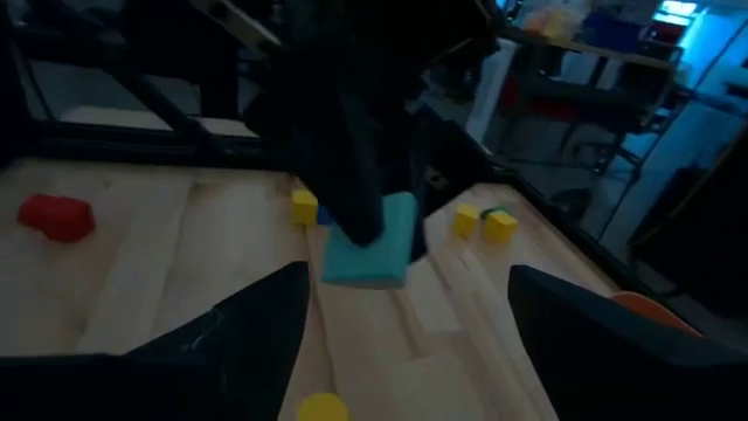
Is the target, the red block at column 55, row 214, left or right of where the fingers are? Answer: Left, that's it.
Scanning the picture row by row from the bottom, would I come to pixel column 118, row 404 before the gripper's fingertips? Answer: Yes.
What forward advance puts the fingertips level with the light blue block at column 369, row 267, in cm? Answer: Estimated 1.7 centimetres.
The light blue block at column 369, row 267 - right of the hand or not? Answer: No.
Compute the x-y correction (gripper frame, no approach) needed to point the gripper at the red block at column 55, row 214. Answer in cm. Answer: Go 32.7 centimetres left and 7.4 centimetres down.
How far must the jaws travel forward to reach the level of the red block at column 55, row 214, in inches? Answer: About 9.7 inches.
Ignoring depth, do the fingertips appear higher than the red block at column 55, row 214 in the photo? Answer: No.
